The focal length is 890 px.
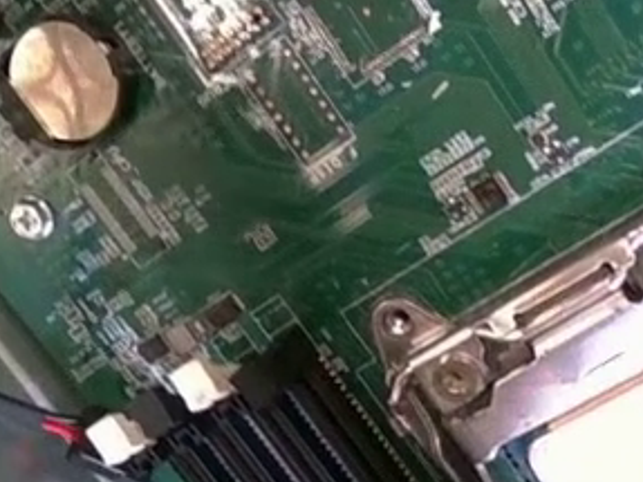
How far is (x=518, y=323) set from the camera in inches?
5.68

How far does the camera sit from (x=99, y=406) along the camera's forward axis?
0.554 ft

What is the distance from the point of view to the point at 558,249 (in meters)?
0.147

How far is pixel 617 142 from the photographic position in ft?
0.457

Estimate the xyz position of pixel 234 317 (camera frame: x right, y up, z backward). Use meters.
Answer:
(-0.016, -0.014, -0.163)

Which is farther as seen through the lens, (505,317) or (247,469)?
(247,469)

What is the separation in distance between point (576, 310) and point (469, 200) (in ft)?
0.084

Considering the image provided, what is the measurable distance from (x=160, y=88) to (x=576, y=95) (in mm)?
70

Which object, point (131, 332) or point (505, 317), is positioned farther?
point (131, 332)

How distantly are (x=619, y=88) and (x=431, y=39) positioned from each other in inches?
1.21

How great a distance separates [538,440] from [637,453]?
0.055 ft

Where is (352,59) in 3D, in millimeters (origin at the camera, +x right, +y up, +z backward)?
(5, 30, -147)

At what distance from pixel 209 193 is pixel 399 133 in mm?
36

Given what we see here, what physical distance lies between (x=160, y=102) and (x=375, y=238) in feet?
0.145

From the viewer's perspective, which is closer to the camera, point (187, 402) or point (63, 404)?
point (187, 402)

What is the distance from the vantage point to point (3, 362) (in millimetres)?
170

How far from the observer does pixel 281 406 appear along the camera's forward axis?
0.529 feet

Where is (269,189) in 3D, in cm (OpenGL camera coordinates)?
(-0.9, 0.9, -15.6)

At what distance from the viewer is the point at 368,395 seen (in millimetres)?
162

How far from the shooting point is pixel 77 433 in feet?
0.540

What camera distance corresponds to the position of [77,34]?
151 millimetres
